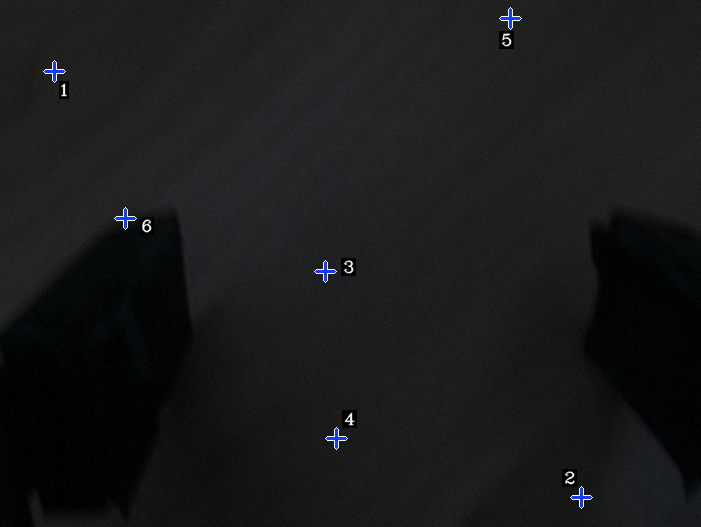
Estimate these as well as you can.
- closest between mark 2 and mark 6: mark 2
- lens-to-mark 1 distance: 12.8cm
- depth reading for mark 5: 13.6cm
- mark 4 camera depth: 9.7cm
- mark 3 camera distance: 10.9cm
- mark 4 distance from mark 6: 5.6cm
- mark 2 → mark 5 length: 10.0cm
